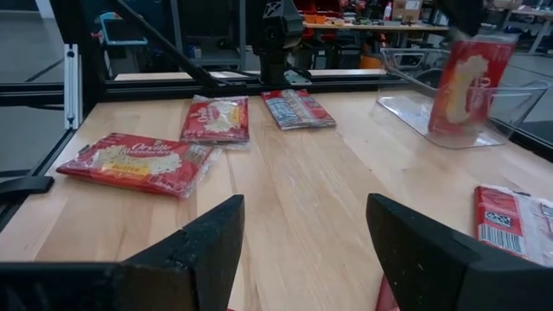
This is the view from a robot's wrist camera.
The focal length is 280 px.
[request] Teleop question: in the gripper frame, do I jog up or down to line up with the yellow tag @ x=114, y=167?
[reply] Down.
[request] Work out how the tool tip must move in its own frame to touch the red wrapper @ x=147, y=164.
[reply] 17.2 cm left, then 7.4 cm down, then 22.2 cm forward.
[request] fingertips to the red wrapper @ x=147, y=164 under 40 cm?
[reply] Yes.
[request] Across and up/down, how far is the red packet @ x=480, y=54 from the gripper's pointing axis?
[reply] 27.8 cm right, then 5.3 cm up.
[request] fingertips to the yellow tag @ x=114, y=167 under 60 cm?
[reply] Yes.
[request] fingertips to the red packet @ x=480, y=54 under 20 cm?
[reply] No.
